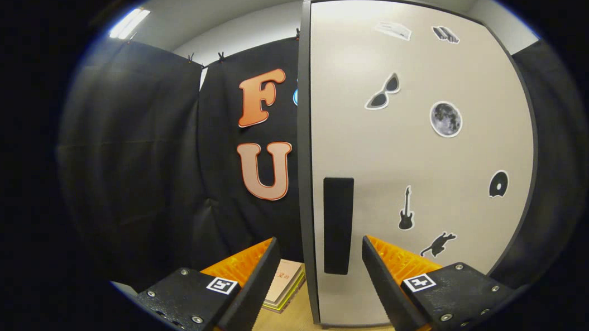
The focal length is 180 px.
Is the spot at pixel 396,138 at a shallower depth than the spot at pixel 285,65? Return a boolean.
True

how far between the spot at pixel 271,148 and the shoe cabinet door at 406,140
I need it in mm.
653 mm.

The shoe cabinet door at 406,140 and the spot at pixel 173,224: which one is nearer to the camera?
The shoe cabinet door at 406,140.

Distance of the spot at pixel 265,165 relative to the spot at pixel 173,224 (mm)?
597 mm.

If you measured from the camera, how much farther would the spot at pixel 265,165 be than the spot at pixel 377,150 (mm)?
613 mm.

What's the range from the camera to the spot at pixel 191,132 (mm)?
892 mm.

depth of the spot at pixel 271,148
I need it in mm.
785 mm.

